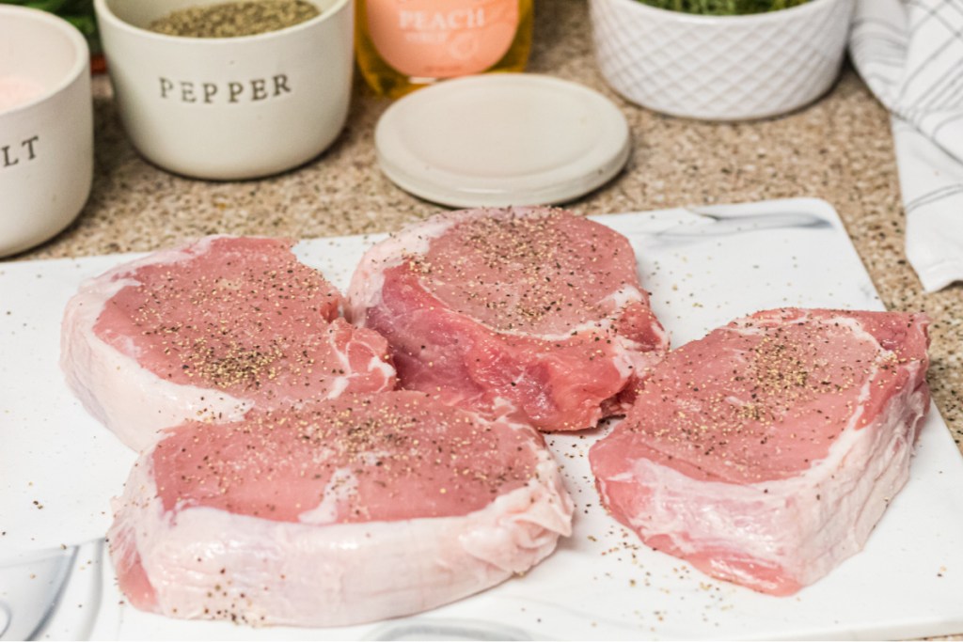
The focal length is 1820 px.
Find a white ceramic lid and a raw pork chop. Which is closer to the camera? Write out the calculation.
White ceramic lid: at (502, 141), depth ≈ 68.5 cm
Raw pork chop: at (336, 511), depth ≈ 49.5 cm
Depths: 49.5 < 68.5
Answer: raw pork chop
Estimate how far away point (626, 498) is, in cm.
51.5
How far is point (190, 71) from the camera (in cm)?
63.6
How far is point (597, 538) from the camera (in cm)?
52.0
